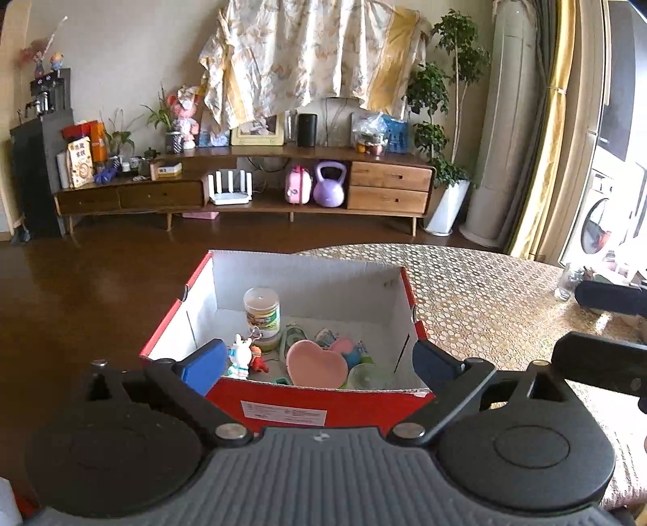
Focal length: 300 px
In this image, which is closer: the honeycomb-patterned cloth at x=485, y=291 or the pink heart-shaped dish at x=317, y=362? It's the pink heart-shaped dish.
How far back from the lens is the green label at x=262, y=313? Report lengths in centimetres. 36.2 cm from the camera.
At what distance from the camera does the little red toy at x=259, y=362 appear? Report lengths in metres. I'd say 0.340 m.
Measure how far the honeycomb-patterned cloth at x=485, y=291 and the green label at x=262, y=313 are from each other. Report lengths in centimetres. roughly 46.5 cm
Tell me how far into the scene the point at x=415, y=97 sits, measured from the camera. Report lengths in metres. It's 1.557 m away.
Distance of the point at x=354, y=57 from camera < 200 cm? yes
